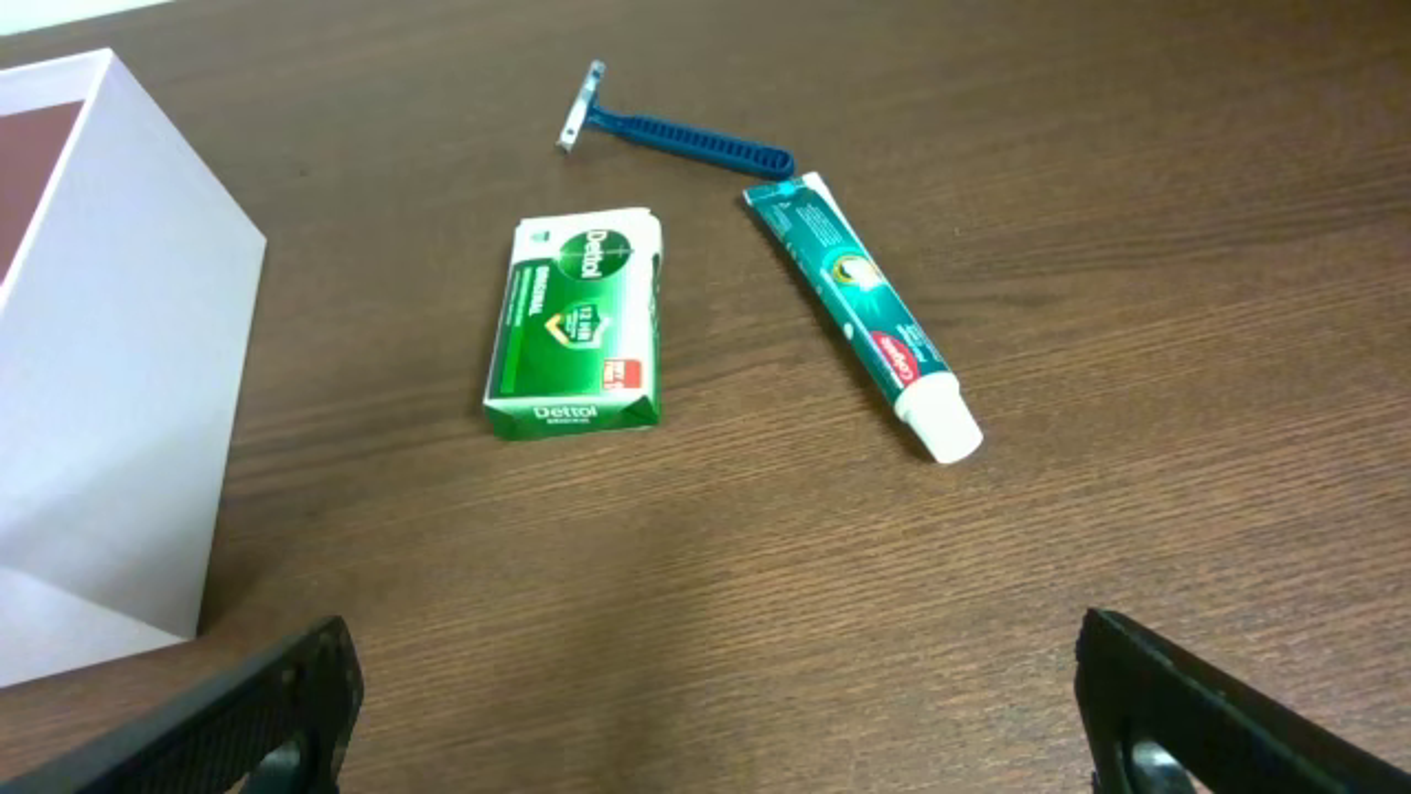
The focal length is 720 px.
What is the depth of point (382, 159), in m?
0.360
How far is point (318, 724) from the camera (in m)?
0.086
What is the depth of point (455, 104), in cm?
38.2
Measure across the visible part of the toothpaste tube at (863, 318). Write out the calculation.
Physical size: about 2.3 cm
Edges: (844, 332), (896, 295)
Size in the image = sqrt((896 - 844)^2 + (332 - 295)^2) = 64 px
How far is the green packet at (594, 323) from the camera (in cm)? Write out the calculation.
Physical size: about 5.6 cm
Edges: (500, 322), (656, 324)
Size in the image = sqrt((656 - 500)^2 + (324 - 322)^2) = 156 px
Distance from the camera = focal length * physical size / size in the image = 720 * 5.6 / 156 = 25.8 cm
